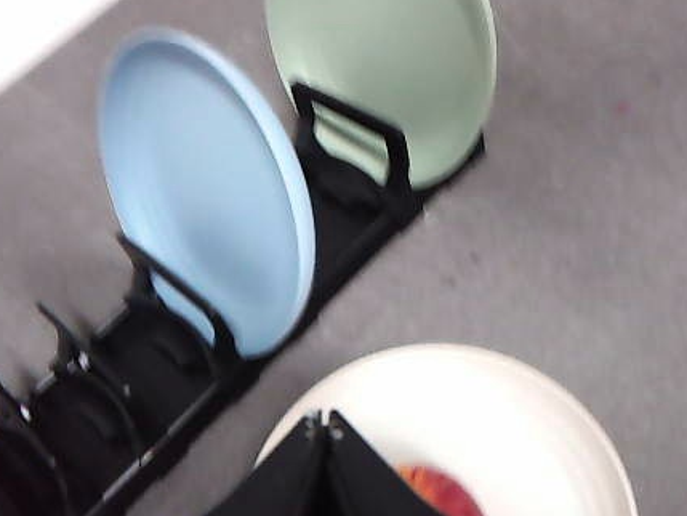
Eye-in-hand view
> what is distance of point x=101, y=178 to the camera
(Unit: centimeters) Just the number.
62.5
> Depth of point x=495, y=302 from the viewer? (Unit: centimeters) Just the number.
46.2
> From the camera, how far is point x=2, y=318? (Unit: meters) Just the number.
0.559
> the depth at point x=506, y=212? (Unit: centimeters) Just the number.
50.0
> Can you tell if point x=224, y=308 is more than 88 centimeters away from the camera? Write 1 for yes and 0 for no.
0
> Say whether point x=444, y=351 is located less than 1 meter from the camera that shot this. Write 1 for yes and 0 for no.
1
